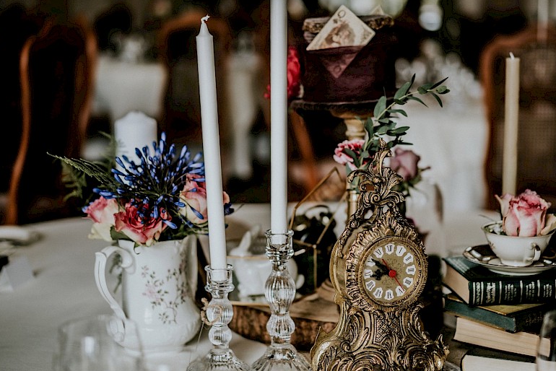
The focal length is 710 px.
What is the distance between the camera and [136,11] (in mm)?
7372

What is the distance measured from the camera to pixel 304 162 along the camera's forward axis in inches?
120

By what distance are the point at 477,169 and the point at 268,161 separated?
1951 millimetres

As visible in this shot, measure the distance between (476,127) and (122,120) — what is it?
199 cm

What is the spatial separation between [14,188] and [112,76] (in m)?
2.63

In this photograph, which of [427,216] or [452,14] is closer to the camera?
[427,216]

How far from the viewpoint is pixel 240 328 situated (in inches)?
37.0

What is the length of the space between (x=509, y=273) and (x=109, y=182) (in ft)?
1.65

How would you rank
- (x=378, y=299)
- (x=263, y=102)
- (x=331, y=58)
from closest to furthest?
(x=378, y=299) → (x=331, y=58) → (x=263, y=102)

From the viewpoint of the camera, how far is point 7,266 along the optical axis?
1.15 metres

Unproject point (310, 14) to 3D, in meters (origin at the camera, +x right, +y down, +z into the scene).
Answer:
(0.05, -0.26, 1.06)

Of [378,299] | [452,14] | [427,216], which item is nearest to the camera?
[378,299]

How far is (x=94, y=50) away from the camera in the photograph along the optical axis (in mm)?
2243

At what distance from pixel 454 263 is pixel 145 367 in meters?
0.48

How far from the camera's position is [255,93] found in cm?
411

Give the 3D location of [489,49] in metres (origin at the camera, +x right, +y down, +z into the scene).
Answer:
(0.75, -0.48, 2.46)

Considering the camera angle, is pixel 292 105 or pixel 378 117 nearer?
pixel 378 117

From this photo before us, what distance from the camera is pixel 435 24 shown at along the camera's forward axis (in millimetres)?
7071

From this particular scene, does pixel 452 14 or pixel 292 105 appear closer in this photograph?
pixel 292 105

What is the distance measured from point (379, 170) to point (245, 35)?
442 cm

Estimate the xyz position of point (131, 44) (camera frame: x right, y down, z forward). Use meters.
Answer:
(-1.02, -0.98, 4.92)

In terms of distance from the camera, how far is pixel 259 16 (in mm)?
2958

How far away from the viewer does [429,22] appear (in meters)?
7.13
